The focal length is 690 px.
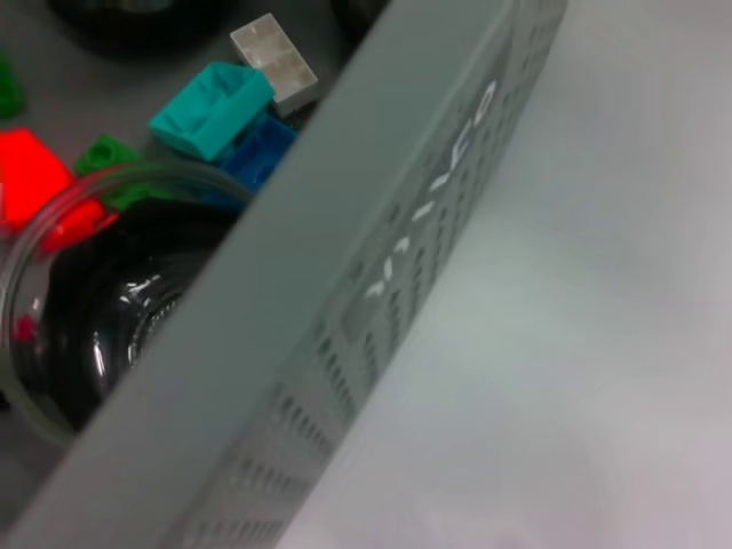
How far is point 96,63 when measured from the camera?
0.819 feet

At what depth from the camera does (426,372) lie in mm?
212

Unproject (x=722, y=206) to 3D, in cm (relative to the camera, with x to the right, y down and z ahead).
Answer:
(11.6, -2.3, 22.5)

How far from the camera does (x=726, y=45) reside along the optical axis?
24.3cm

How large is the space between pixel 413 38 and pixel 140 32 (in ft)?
0.637

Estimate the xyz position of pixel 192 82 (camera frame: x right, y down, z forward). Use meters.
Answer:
(-0.055, -0.065, 0.231)

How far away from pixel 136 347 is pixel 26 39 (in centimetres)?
12.9

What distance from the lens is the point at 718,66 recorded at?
0.789ft

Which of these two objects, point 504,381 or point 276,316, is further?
point 504,381

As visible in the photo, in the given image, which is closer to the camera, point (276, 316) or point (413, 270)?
point (276, 316)

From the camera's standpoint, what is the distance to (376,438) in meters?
0.207

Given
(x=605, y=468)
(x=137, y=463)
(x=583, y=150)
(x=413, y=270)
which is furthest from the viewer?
(x=583, y=150)

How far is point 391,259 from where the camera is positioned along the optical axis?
0.379ft

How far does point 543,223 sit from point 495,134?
7.3 centimetres

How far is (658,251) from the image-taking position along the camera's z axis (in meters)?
0.221

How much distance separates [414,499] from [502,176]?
107 millimetres

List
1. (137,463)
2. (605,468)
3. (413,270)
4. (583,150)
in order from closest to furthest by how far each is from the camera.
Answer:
(137,463) < (413,270) < (605,468) < (583,150)

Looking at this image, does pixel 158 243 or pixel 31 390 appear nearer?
pixel 31 390

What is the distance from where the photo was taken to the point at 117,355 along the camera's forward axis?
20.2 cm

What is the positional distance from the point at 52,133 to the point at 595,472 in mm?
207

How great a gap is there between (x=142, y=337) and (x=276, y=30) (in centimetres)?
11.2

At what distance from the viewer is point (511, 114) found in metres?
0.176

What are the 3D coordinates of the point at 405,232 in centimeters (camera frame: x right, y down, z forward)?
(0.8, -0.8, 11.4)
